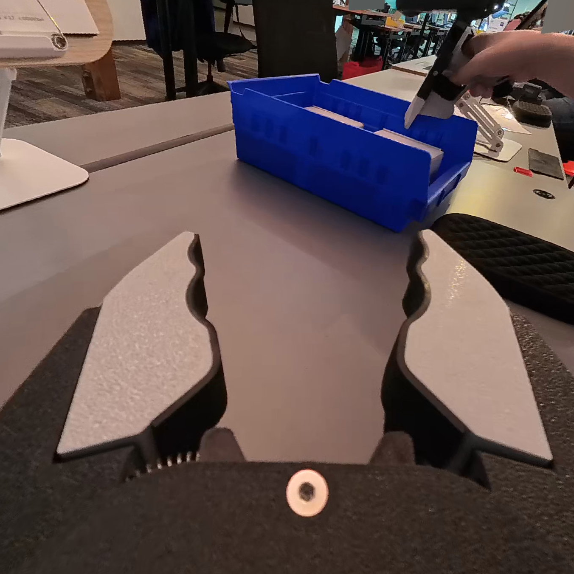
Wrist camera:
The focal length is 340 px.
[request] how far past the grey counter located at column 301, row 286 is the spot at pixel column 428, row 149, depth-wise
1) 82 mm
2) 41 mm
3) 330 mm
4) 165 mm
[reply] 4) 165 mm
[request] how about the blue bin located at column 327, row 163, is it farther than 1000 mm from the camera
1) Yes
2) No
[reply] 2) No
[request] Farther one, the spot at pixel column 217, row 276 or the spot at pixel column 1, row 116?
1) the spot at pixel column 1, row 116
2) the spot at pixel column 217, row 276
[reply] 1) the spot at pixel column 1, row 116
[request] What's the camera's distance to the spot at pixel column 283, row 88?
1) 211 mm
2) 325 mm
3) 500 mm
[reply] 3) 500 mm
